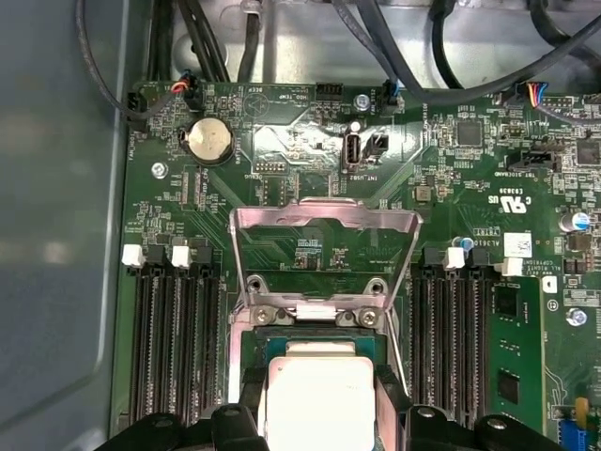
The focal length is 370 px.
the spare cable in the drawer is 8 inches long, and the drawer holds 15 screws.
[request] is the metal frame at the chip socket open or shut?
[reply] it's flipped open.
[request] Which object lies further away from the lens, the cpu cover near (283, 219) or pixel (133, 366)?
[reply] pixel (133, 366)
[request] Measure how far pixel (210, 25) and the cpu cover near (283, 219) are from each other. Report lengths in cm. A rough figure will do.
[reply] roughly 14 cm
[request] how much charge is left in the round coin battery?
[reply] i can't tell the battery's charge from a photo.
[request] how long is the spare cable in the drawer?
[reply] 8 inches
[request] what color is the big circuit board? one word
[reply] green
